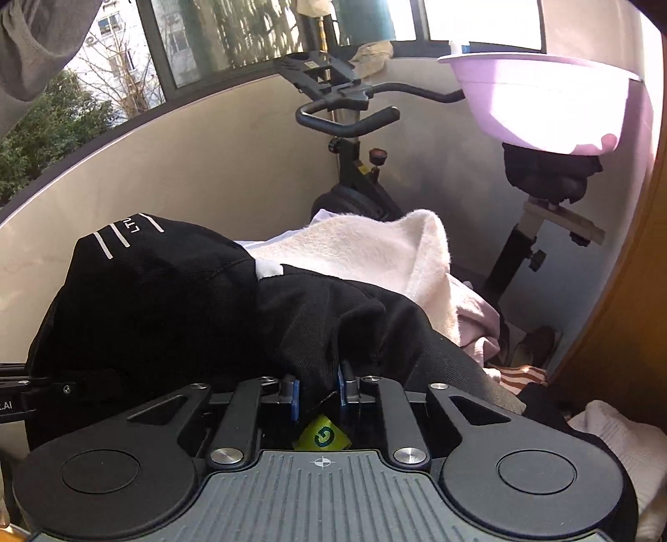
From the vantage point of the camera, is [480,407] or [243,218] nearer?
[480,407]

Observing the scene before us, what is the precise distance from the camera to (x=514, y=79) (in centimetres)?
32.5

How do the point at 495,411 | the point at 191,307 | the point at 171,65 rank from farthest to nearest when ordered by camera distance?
the point at 171,65, the point at 191,307, the point at 495,411

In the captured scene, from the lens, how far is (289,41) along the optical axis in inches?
41.12

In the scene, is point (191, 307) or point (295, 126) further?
point (295, 126)

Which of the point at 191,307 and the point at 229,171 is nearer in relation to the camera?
the point at 191,307

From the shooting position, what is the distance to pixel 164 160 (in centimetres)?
89.1

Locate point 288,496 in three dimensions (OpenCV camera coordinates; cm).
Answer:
(-0.5, 3.7, 4.6)

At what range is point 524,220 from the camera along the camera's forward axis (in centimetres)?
55.0

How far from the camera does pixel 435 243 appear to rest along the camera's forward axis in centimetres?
35.0

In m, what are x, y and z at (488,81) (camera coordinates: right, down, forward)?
(0.282, -0.340, 0.373)

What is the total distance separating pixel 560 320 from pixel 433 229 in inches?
29.84

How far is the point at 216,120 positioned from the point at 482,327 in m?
1.016

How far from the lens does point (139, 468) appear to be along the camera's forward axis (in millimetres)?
48

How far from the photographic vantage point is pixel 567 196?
410 mm

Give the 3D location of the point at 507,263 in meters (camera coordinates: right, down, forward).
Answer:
(0.446, -0.059, 0.637)

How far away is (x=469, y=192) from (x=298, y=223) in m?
0.719

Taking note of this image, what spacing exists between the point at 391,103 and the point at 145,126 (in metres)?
0.850

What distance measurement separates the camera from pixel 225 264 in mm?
147

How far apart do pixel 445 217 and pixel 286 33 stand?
1.038m

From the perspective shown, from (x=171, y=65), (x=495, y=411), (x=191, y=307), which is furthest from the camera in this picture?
(x=171, y=65)

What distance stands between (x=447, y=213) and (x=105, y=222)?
1206 mm

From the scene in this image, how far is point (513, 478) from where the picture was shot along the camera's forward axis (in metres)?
0.043
